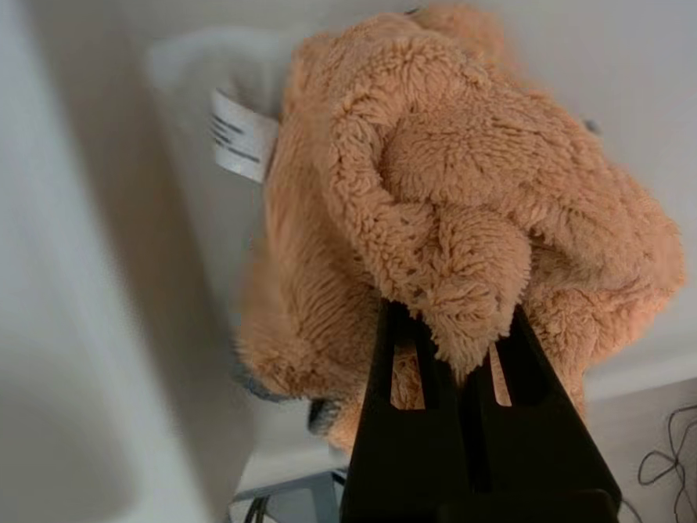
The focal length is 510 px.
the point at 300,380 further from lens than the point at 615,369 No
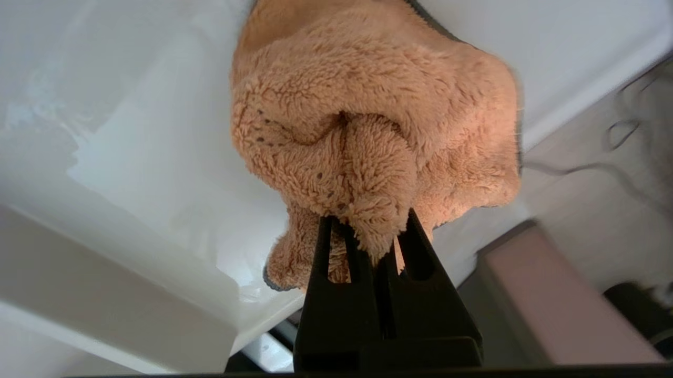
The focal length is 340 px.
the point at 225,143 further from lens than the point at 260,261 No
